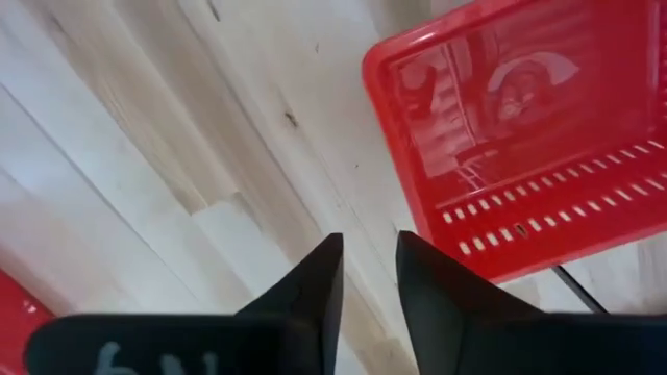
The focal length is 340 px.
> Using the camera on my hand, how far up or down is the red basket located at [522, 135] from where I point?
0.012 meters up
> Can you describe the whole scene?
A pale wood-look surface with planks running diagonally fills much of the view, and a shiny red plastic basket with rows of slots sits on the right. Part of another red object shows at the lower left edge. Two dark gripper fingers reach up from the bottom of the photo.
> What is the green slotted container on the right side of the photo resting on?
The slotted container on the right is red, not green, and it rests on a pale wood-look surface.
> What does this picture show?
It shows a red plastic basket with slotted sides on a pale wood-look surface, seen from above a dark gripper.
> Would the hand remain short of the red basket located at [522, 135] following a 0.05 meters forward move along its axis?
yes
